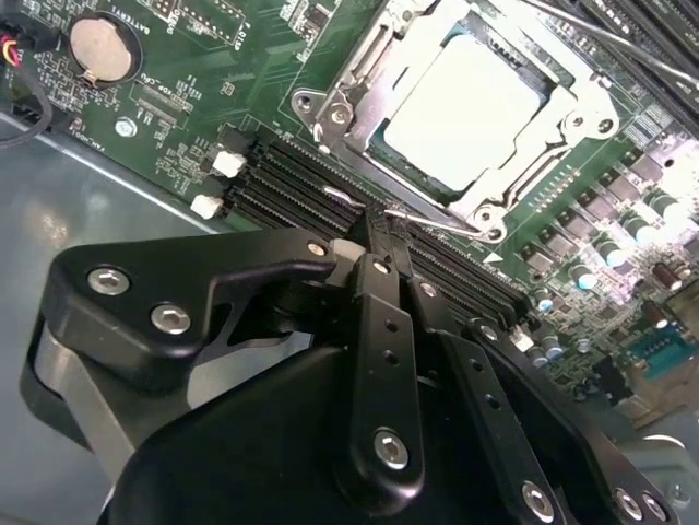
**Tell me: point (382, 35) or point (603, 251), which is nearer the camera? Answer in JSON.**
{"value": "point (382, 35)"}

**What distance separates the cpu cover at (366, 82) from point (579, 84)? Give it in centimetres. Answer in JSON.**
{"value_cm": 7.3}

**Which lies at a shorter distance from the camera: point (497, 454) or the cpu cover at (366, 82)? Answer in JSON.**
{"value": "point (497, 454)"}

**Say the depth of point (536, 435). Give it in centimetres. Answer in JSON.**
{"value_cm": 9.6}

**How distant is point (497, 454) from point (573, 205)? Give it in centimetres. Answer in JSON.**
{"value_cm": 13.5}

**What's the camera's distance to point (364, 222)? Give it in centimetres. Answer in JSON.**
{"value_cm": 14.6}

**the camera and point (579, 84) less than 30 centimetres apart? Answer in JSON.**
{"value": true}

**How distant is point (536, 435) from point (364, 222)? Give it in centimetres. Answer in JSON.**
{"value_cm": 8.1}

